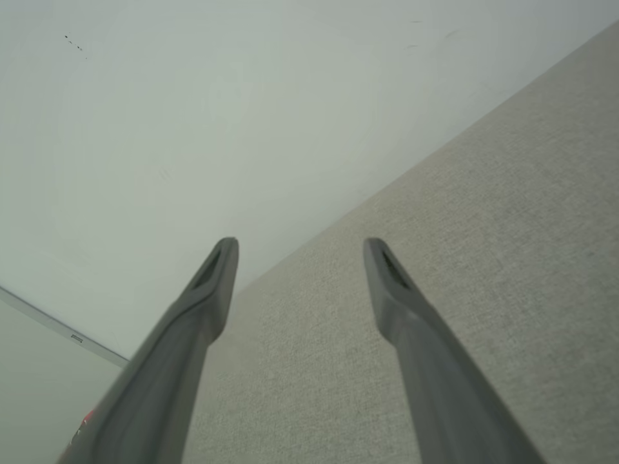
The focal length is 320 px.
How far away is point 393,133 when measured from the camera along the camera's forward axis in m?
0.572

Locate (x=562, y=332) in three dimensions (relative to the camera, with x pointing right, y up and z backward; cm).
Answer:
(14.1, -5.6, -17.5)

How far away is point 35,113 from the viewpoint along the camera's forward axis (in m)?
0.598

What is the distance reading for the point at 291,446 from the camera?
0.824ft

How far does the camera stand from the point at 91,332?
98.8 centimetres

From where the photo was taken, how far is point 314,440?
0.791ft

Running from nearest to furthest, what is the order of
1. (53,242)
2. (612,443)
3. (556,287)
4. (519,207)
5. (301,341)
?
1. (612,443)
2. (556,287)
3. (519,207)
4. (301,341)
5. (53,242)

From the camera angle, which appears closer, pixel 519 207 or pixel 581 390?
pixel 581 390

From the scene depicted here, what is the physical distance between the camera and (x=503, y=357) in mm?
188

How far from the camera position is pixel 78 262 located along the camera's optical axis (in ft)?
2.682

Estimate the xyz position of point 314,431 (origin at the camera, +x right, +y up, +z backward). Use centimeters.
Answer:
(0.4, -15.8, -24.6)

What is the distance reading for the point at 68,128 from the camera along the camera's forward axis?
61.2 cm

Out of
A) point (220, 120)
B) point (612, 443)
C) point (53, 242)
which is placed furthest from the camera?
point (53, 242)

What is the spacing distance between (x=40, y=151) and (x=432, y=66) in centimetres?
80.2

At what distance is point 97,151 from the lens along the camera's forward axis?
635 mm

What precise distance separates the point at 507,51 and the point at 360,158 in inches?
11.06

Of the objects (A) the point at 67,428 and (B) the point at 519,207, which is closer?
(B) the point at 519,207

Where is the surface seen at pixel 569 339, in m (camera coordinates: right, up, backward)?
(0.141, -0.059, -0.170)

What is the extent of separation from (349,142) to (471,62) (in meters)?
0.230

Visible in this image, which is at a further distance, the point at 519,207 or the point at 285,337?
the point at 285,337

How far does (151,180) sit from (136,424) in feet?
2.295

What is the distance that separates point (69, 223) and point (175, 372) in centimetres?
88.7

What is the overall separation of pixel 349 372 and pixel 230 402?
0.172 metres
